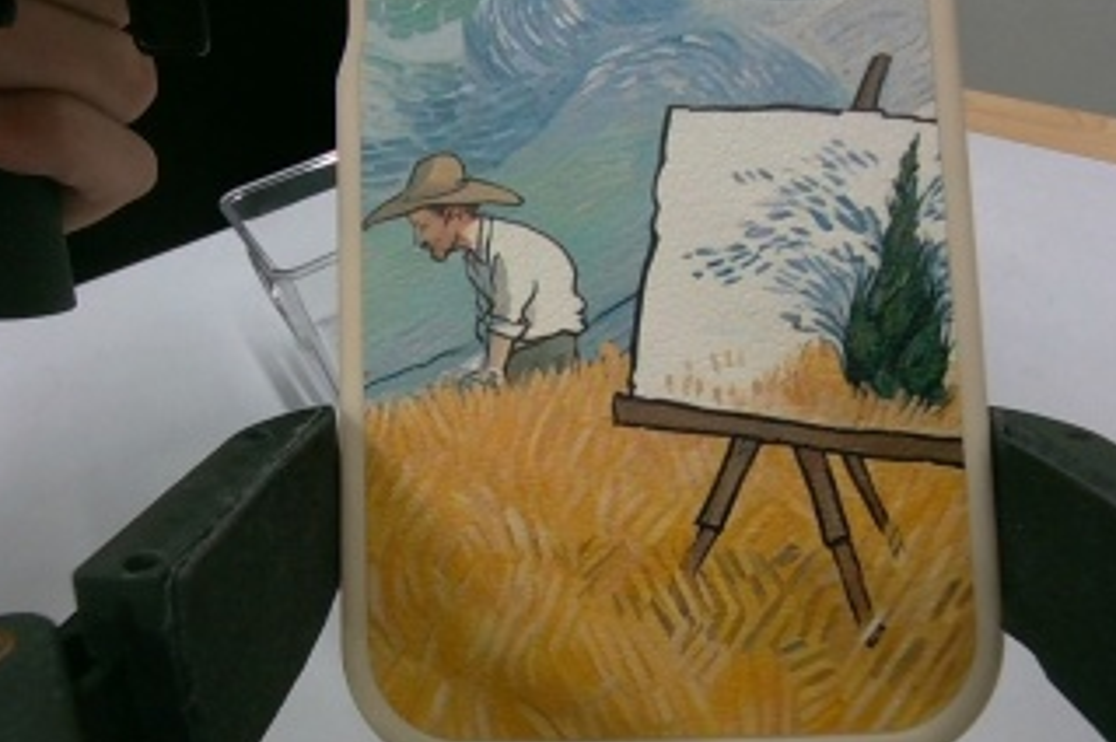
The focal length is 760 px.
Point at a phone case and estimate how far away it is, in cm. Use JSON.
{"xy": [666, 407], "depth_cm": 8.8}
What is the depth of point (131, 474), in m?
0.30
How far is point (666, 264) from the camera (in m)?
0.09
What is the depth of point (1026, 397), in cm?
25.6
